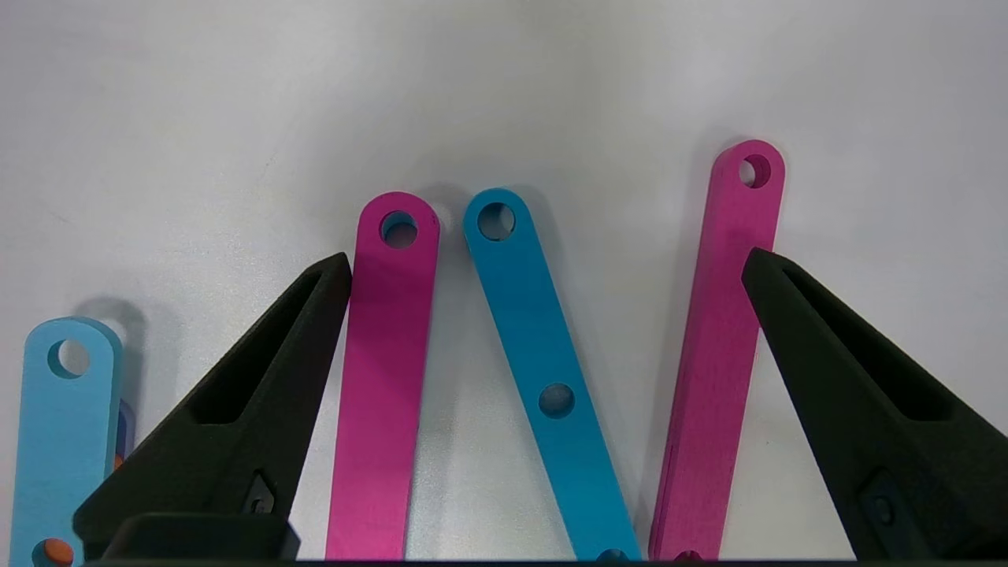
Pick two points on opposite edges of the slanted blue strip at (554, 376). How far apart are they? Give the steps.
Actual span: about 1.8 cm
Edges: (517, 389), (580, 368)
Span in the image = sqrt((580 - 517)^2 + (389 - 368)^2) = 66 px
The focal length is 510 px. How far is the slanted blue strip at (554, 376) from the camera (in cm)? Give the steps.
Distance = focal length * actual span / span in the image = 510 * 1.8 / 66 = 13.9 cm
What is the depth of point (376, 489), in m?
0.130
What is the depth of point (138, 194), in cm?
13.1
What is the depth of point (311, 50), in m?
0.132
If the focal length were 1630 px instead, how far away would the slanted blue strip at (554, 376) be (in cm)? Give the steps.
Distance = focal length * actual span / span in the image = 1630 * 1.8 / 66 = 44.5 cm
